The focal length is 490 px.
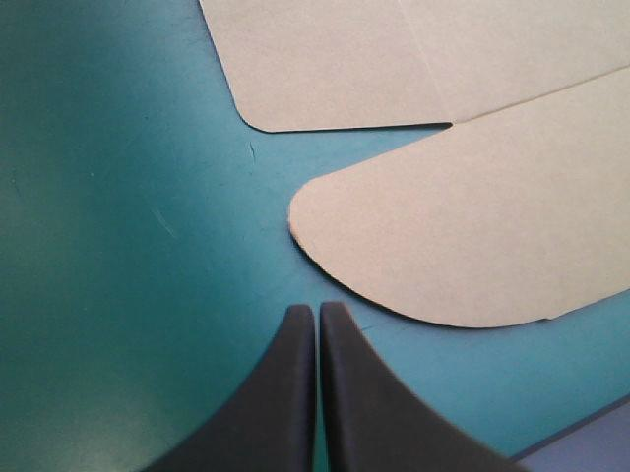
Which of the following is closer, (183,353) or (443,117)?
(183,353)

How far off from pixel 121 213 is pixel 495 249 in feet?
0.577

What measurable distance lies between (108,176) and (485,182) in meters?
0.183

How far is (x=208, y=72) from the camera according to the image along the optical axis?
26.0 cm

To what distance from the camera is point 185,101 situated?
254 millimetres

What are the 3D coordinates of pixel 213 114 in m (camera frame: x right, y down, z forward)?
(-0.050, -0.050, 0.251)

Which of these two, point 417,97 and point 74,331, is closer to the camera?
point 74,331

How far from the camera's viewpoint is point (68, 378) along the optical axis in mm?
210

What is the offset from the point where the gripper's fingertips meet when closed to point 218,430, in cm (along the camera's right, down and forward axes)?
(-1.4, -0.1, -5.2)

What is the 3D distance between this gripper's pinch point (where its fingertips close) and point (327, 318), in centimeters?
1.7

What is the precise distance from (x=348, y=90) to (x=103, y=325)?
0.535 ft

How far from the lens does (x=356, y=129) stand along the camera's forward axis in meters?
0.246

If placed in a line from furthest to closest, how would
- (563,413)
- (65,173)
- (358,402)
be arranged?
(65,173) → (563,413) → (358,402)

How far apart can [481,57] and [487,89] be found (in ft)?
0.065

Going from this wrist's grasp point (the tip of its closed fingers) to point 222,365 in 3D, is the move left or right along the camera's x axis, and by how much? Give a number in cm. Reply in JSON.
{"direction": "left", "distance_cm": 3.9}

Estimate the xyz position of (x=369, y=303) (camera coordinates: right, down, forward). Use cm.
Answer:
(2.6, 4.1, 21.7)

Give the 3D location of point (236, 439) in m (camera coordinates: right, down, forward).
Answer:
(-0.010, 0.030, 0.065)

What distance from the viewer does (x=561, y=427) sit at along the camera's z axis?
0.198 metres

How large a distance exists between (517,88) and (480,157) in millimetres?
45

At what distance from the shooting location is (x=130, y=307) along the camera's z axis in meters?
0.219

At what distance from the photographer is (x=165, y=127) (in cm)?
24.9

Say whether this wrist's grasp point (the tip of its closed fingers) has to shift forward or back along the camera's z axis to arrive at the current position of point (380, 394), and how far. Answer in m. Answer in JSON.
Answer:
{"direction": "back", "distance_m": 0.043}

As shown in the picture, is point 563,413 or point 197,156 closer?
point 563,413

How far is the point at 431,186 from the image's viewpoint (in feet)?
0.768

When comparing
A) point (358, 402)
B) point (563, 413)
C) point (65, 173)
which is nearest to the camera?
point (358, 402)

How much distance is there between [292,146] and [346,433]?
0.189m

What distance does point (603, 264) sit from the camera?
0.219m
